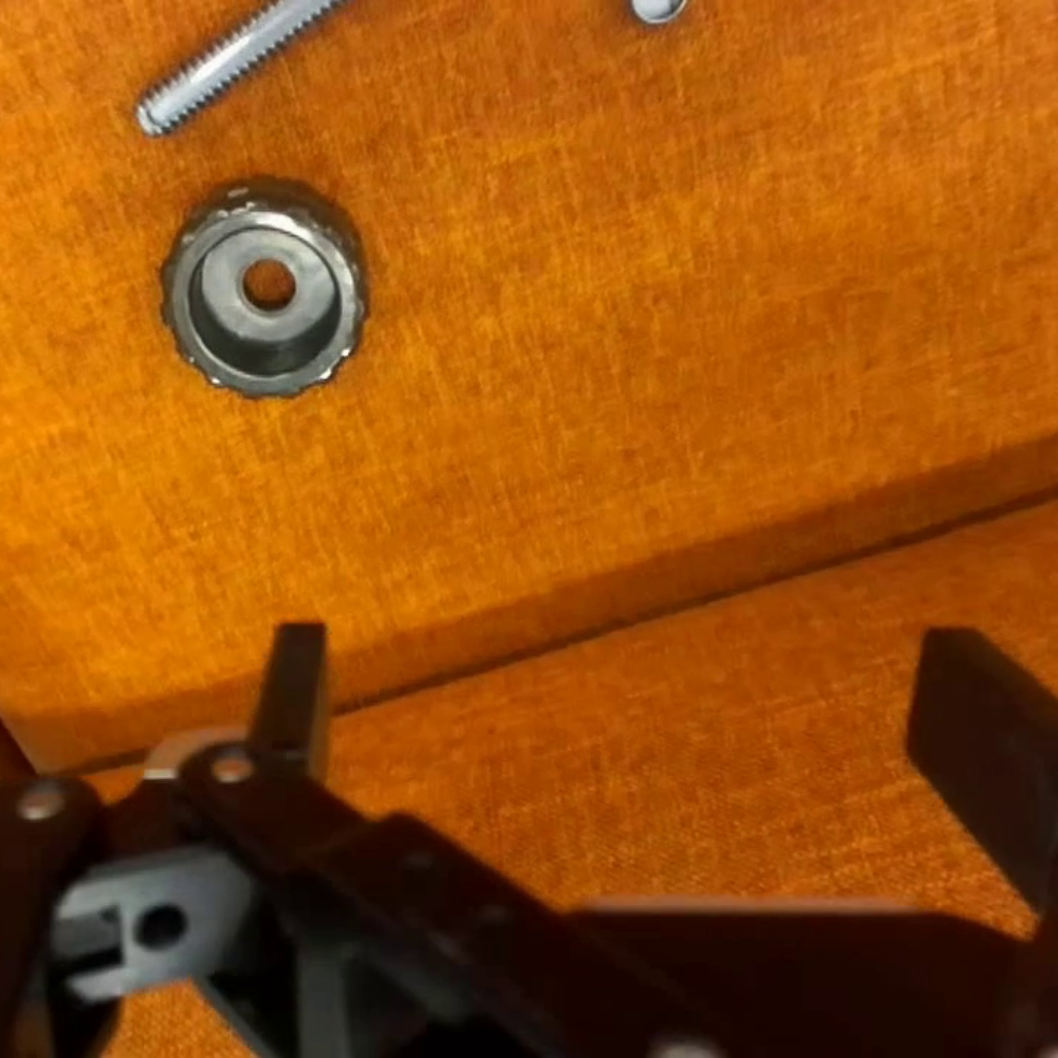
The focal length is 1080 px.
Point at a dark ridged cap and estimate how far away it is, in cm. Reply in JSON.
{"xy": [262, 335], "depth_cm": 33.3}
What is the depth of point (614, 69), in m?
0.312
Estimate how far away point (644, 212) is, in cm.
33.0
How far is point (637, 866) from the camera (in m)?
0.326
